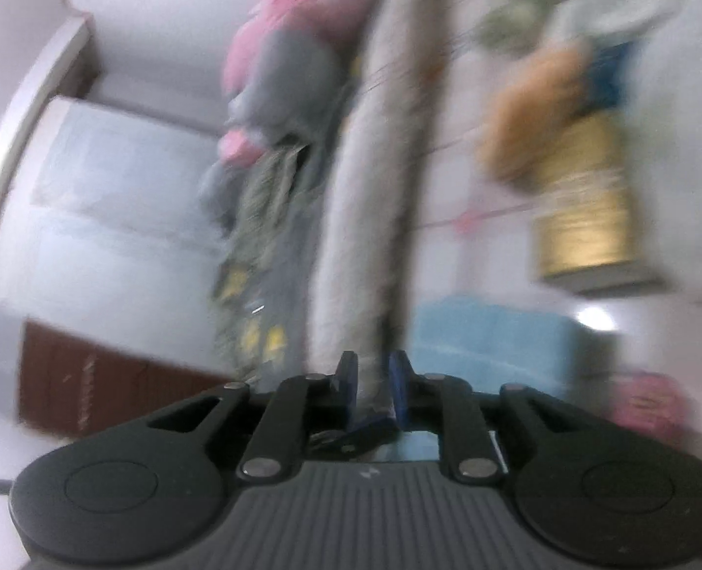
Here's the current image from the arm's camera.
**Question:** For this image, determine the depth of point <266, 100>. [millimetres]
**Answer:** 554 mm

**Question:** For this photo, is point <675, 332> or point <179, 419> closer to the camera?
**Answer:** point <179, 419>

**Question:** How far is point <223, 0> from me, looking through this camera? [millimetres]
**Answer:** 2055 mm

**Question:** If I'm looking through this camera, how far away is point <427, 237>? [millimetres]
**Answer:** 260 mm

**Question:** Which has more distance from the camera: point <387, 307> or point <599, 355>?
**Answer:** point <387, 307>

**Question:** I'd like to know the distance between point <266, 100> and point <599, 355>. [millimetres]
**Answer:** 601 mm

